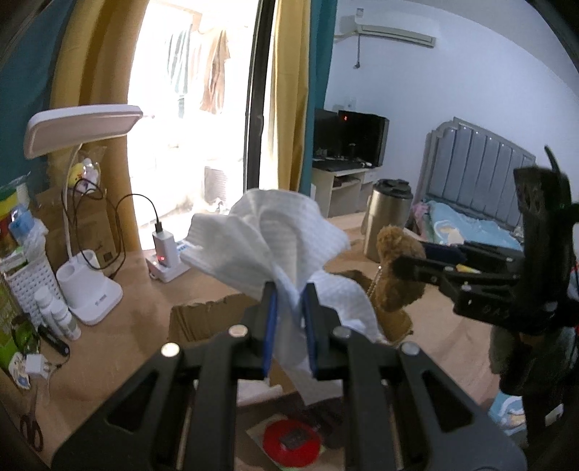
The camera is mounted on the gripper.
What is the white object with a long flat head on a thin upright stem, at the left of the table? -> It is a desk lamp.
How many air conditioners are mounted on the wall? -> One
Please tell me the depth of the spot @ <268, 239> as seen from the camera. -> 0.115 m.
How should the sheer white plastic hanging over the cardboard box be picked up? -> Pinch a loose fold of it and lift gently so that it doesn't tear or snag.
